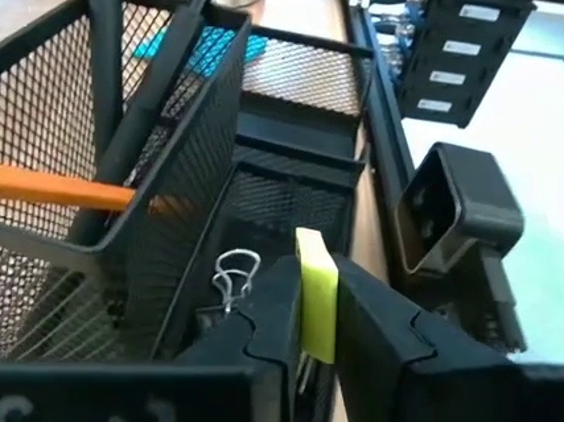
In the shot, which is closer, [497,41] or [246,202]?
[246,202]

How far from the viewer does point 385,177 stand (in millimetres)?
251

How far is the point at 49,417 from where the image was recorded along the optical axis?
0.04 m

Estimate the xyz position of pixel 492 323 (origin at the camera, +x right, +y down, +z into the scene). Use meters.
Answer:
(0.071, 0.038, 0.148)

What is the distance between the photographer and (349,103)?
29.3cm

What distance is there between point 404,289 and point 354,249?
3.5 centimetres

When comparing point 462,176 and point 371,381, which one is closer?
point 371,381

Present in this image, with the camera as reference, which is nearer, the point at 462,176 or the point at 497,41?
the point at 462,176

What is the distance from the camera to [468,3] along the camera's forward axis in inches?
19.46

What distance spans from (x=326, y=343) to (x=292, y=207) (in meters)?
0.14

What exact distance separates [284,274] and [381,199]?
163 millimetres

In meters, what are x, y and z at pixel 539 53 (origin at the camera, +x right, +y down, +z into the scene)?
(1.247, -0.766, 2.100)

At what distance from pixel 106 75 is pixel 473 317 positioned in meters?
0.15

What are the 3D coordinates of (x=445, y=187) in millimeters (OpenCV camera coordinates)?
(63, -9, 168)

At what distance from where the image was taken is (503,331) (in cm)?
14.2

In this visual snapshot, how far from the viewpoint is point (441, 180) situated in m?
0.17

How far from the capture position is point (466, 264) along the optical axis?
16.5 cm

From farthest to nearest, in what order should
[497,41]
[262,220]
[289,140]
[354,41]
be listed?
[497,41]
[354,41]
[289,140]
[262,220]

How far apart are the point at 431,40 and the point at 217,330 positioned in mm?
544

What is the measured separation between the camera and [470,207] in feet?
0.51

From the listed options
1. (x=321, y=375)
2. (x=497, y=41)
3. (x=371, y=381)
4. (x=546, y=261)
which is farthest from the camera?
(x=546, y=261)

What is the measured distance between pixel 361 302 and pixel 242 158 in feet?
0.58

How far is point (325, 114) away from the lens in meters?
0.29
